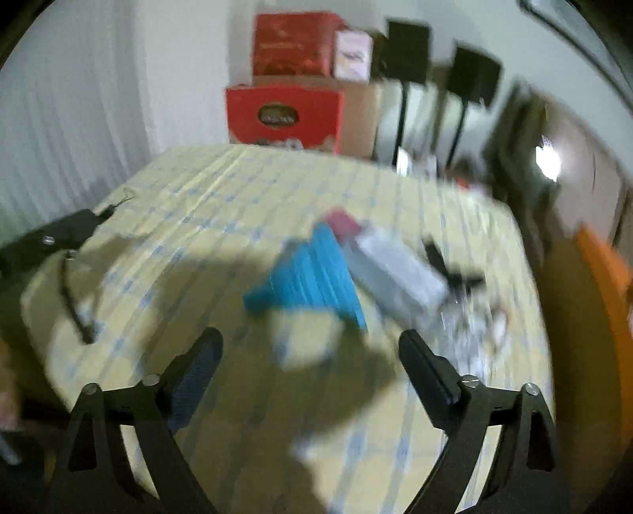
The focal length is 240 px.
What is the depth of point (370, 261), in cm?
16.3
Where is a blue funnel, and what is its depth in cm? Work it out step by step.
Position in the image: (313, 279)
Edges: (305, 308), (317, 225)
Size in pixels = sqrt((317 - 305)**2 + (308 - 225)**2) = 84 px
Actual size ~ 5.1 cm
Distance from the camera = focal length * actual size / size in pixels = 240 * 5.1 / 84 = 14.6 cm
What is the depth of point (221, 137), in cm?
50.6
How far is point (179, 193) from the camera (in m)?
0.26
